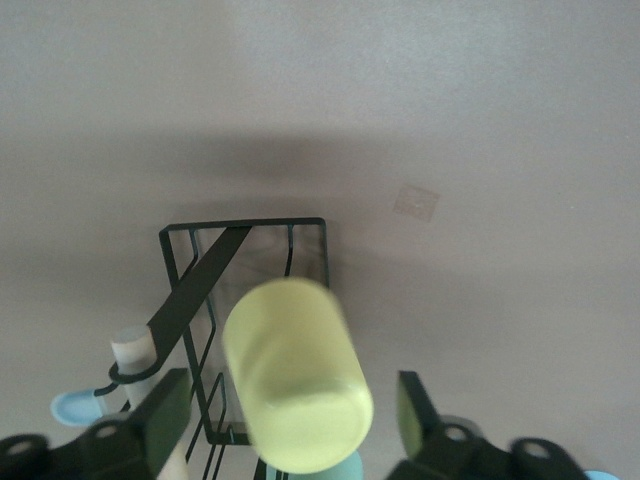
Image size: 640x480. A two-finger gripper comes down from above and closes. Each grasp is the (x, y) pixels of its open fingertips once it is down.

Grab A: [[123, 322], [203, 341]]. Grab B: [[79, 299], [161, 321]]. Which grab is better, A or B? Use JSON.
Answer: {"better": "A", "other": "finger_hits_object"}

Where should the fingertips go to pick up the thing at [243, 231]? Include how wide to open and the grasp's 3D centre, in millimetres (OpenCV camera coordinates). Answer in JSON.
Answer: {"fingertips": [[119, 325], [208, 338]], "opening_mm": 40, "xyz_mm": [-68, 39, 166]}

